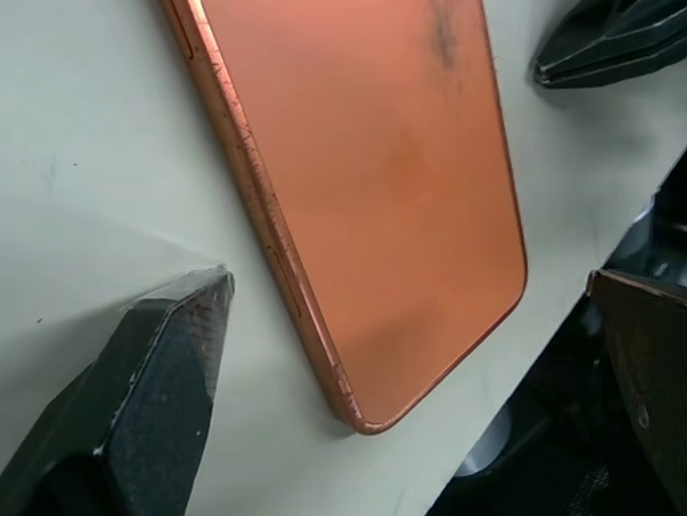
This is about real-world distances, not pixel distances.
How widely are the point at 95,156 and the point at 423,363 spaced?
0.085 meters

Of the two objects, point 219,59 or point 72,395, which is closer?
point 72,395

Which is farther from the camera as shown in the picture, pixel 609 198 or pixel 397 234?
pixel 609 198

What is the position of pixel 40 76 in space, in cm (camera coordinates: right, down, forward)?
(-4.7, -2.8, 8.0)

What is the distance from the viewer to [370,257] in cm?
11.3

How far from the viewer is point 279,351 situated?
0.111m

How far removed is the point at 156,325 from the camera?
70 mm

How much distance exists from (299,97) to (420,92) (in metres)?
0.033

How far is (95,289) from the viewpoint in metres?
0.090

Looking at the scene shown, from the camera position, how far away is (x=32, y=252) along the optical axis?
0.084m

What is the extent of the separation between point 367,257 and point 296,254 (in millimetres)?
17

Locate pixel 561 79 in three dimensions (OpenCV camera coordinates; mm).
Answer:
(62, -51, 147)

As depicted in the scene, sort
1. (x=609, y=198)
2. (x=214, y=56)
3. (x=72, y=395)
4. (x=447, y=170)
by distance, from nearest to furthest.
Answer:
(x=72, y=395) < (x=214, y=56) < (x=447, y=170) < (x=609, y=198)

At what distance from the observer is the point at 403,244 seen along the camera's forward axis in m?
0.118

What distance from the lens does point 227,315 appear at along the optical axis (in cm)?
9.6

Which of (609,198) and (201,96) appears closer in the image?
(201,96)

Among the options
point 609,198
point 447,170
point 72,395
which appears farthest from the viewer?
point 609,198

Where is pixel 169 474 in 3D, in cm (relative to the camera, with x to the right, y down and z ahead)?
(-2.3, 2.9, 7.0)

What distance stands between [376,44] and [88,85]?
55 millimetres

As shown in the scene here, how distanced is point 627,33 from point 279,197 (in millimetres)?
104

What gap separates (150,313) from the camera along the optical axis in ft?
0.237

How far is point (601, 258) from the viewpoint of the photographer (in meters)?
0.195

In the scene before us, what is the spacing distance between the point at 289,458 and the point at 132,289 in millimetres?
51
